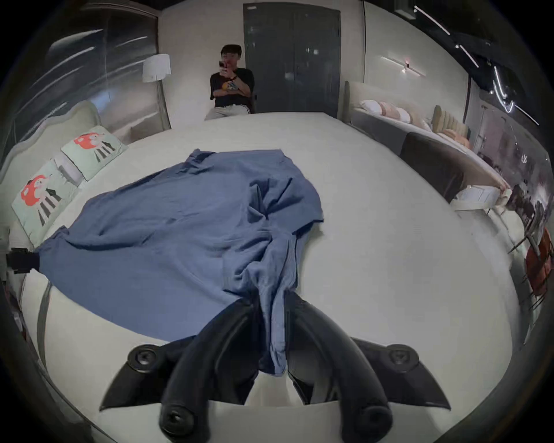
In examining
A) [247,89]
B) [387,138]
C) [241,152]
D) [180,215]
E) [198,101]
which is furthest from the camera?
[198,101]

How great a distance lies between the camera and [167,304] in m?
0.122

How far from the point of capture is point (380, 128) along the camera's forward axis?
57.08 inches

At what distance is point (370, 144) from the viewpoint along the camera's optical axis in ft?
1.585

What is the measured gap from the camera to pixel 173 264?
150mm

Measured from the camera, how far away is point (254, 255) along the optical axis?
14.4 centimetres

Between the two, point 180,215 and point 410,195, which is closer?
point 180,215

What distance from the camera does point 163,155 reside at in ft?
1.537

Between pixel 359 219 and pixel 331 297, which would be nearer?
pixel 331 297

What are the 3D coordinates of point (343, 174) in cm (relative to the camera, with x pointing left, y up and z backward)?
(-13.4, 9.7, -30.7)

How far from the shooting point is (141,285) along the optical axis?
0.428 ft

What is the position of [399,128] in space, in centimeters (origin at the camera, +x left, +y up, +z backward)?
(-121.0, 93.5, -115.2)

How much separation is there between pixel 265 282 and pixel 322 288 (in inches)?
2.51

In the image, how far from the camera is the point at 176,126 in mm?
2017

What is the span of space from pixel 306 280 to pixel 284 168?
0.207 meters

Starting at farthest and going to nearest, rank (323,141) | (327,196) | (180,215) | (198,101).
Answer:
(198,101) → (323,141) → (327,196) → (180,215)

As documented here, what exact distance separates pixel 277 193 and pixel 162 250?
16.1 centimetres

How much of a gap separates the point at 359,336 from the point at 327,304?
0.045 metres

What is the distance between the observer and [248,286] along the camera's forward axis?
12.1 centimetres

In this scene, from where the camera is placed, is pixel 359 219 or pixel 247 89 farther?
pixel 247 89

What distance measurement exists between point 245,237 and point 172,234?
0.101 m

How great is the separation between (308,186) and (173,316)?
0.735ft

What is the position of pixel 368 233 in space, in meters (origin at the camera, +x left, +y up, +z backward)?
(-0.123, -0.015, -0.198)
